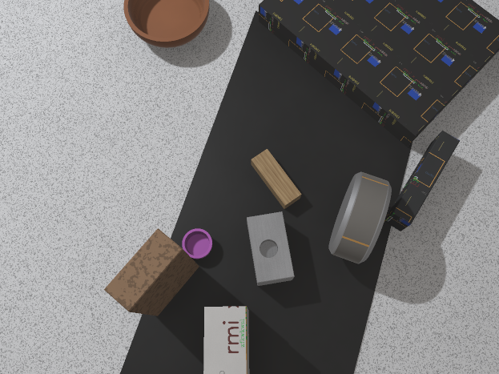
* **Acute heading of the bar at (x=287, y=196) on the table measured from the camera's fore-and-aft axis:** 31°
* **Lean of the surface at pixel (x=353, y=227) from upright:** 61°
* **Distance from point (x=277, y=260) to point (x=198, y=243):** 9.0 cm
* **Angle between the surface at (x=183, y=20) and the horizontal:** 0°
